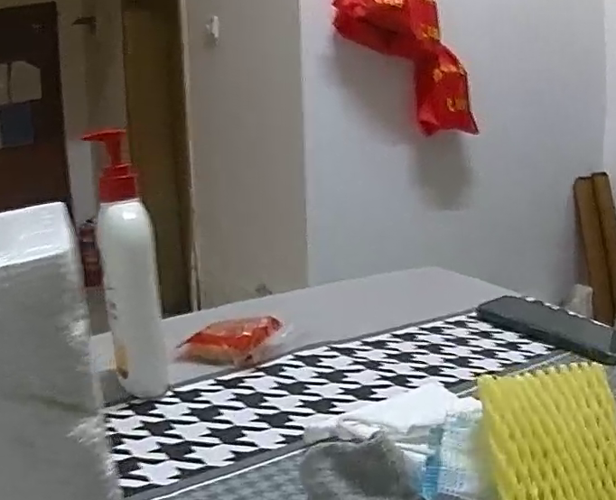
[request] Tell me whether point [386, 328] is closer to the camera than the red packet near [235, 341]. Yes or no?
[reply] No
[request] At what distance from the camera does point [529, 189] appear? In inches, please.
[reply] 80.9 inches
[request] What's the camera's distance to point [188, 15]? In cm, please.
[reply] 200.8 centimeters
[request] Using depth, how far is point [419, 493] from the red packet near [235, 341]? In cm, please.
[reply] 25.0 centimeters
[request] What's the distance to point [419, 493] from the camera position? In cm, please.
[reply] 22.4 centimeters
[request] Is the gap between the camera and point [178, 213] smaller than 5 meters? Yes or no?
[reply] Yes
